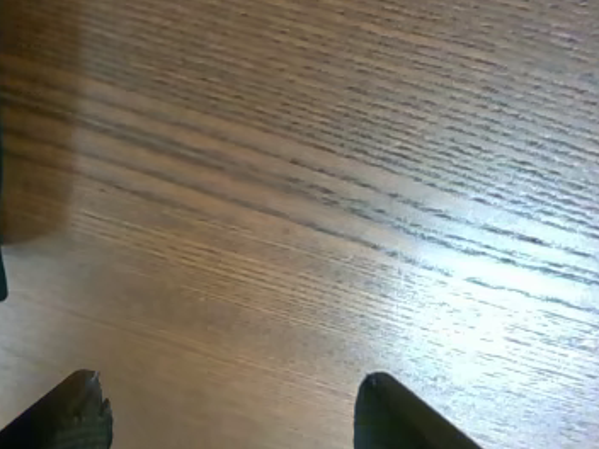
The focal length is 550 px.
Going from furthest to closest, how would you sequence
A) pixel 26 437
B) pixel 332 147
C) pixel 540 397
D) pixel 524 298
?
1. pixel 540 397
2. pixel 524 298
3. pixel 332 147
4. pixel 26 437

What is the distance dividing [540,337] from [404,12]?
0.119m

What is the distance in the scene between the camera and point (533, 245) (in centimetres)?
17.7

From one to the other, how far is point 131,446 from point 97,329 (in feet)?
0.259

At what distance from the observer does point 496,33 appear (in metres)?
0.142

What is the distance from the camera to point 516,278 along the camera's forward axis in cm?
18.4

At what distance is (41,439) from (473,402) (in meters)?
0.184

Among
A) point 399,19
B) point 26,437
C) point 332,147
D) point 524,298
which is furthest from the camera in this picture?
point 524,298

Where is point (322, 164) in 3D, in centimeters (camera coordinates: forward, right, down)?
(16.8, 0.6, -1.8)

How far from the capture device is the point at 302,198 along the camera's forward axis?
0.175 metres

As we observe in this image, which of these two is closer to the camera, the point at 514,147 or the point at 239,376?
the point at 514,147

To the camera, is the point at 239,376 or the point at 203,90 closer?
the point at 203,90

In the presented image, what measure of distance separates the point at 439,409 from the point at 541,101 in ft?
0.415

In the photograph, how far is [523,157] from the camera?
0.160 metres

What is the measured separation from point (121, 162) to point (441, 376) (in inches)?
5.46

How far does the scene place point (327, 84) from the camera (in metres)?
0.154

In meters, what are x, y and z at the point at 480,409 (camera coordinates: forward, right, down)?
(0.221, 0.067, 0.069)

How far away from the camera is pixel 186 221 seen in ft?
0.607

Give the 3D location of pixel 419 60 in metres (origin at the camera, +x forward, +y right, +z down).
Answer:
(0.147, 0.031, -0.043)

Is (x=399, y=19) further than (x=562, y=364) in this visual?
No

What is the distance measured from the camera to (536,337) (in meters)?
0.197

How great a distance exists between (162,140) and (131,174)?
18 millimetres

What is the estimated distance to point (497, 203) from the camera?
170mm
